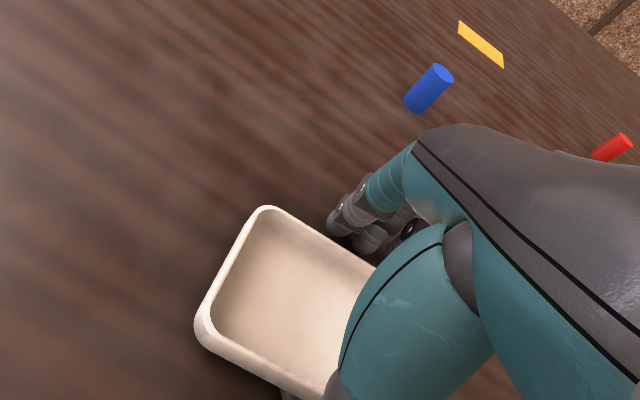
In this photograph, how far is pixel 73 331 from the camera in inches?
5.62

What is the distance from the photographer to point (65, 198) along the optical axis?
0.165 m

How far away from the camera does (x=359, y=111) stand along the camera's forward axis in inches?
11.94

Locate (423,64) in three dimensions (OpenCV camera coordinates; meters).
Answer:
(0.096, -0.125, 0.402)

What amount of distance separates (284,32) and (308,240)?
0.589 feet

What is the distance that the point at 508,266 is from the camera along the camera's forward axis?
70mm

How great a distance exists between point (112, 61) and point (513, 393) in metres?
0.266

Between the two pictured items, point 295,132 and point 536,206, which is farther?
point 295,132

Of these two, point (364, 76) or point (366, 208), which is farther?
point (364, 76)

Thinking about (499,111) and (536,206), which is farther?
(499,111)

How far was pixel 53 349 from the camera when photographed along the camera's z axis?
0.137 m

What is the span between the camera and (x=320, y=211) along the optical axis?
23.1 centimetres

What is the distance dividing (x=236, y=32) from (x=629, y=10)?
1949mm

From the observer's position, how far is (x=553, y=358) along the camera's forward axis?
6.0 cm

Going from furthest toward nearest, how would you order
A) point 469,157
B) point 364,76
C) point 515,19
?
1. point 515,19
2. point 364,76
3. point 469,157

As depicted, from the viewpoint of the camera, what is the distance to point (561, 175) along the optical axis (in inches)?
2.93

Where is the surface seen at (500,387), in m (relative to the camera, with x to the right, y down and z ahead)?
(0.094, 0.098, 0.228)

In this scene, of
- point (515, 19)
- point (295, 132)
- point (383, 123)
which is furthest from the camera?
point (515, 19)

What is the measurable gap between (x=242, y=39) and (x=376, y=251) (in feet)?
0.523

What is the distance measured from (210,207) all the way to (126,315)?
0.060 m

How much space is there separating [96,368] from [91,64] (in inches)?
5.53

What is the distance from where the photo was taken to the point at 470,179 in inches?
3.71

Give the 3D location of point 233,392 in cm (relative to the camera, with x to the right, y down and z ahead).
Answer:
(-3.1, 7.0, 15.8)
